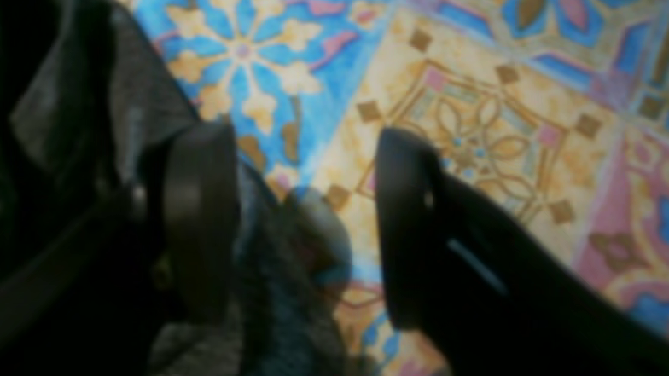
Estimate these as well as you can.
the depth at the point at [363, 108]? 172 mm
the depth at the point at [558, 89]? 178 mm
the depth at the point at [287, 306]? 128 mm
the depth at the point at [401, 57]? 177 mm
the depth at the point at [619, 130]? 176 mm
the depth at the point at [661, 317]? 163 mm
